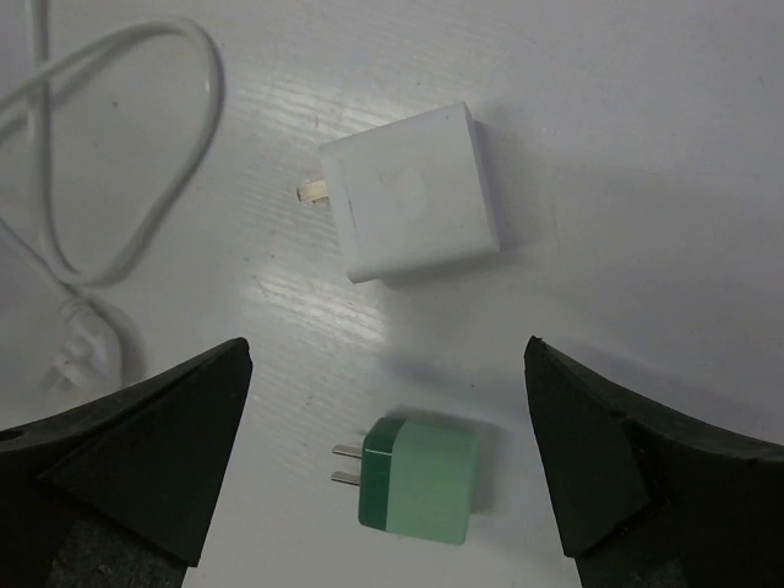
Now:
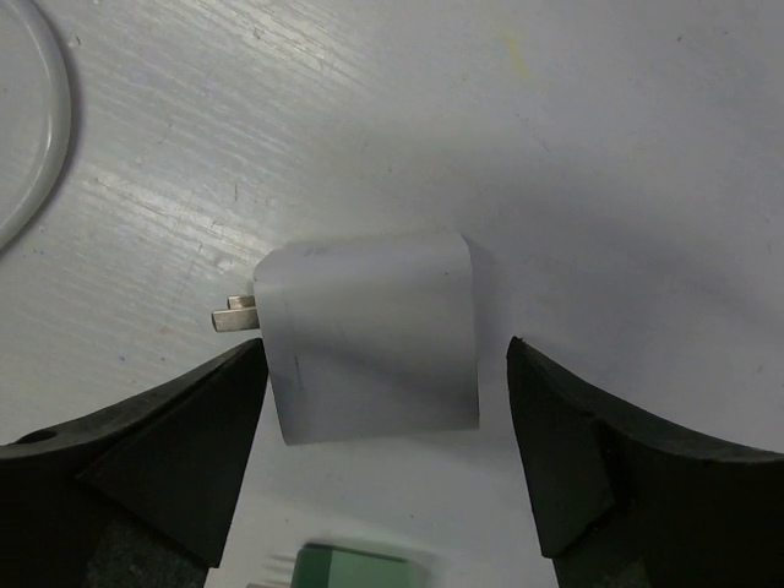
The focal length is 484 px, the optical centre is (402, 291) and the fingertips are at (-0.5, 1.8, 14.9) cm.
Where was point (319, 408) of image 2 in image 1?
[368, 242]
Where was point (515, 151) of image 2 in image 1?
[509, 48]
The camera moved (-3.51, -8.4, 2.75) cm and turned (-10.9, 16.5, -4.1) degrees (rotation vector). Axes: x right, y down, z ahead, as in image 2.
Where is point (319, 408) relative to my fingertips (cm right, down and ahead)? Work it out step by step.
Same point in image 1: (368, 242)
Lens distortion: small
Without the rotation = (368, 242) rotated by (10.9, -16.5, 4.1) degrees = (224, 131)
Shift in y = 131 - 408 = -277 px
Pixels from centre = 131 - 291 = -160 px
Depth = (focal length * move down - pixels from centre * move ahead) / shift = (484 * (-8.4) - (-160) * 2.75) / (-277) = (-4065.6 - (-440)) / (-277) = -3625.6 / (-277) = 13.1 cm
Right of the camera = (x - centre x) * depth / focal length = (319 - 402) * 13.1 / 484 = -2.2 cm
Down from the camera = (y - centre y) * depth / focal length = (408 - 291) * 13.1 / 484 = 3.2 cm
From the fingertips = (right, down, depth) - fingertips = (-2.2, 3.2, 13.1) - (-0.5, 1.8, 14.9) = (-1.7, 1.4, -1.8) cm
Is that point where the fingertips would close? yes
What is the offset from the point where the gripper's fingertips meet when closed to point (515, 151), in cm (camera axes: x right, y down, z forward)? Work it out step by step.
Same point in image 1: (509, 48)
Lens distortion: small
Without the rotation = (509, 48) rotated by (10.9, -16.5, 4.1) degrees = (394, -67)
Shift in y = -67 - 151 = -218 px
Pixels from centre = -67 - 291 = -358 px
Depth = (focal length * move down - pixels from centre * move ahead) / shift = (484 * (-8.4) - (-358) * 2.75) / (-218) = (-4065.6 - (-984.5)) / (-218) = -3081.1 / (-218) = 14.1 cm
Right of the camera = (x - centre x) * depth / focal length = (515 - 402) * 14.1 / 484 = 3.3 cm
Down from the camera = (y - centre y) * depth / focal length = (151 - 291) * 14.1 / 484 = -4.1 cm
From the fingertips = (right, down, depth) - fingertips = (3.3, -4.1, 14.1) - (-0.5, 1.8, 14.9) = (3.8, -5.9, -0.8) cm
Is that point where the fingertips would close? no
